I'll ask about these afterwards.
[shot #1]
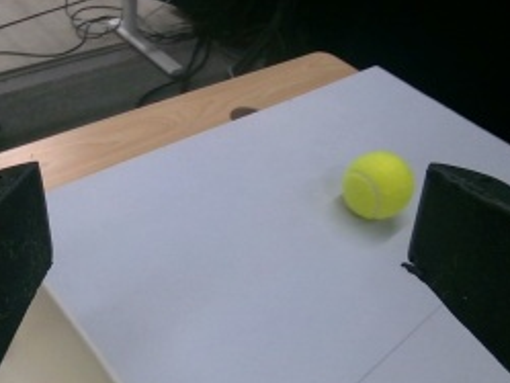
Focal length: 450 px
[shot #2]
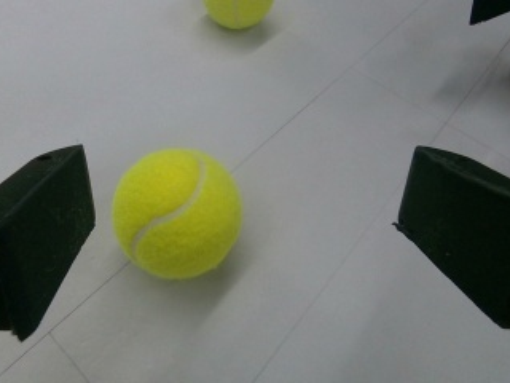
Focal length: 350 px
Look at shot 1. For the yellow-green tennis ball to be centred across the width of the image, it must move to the left.
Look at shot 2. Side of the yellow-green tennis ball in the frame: left.
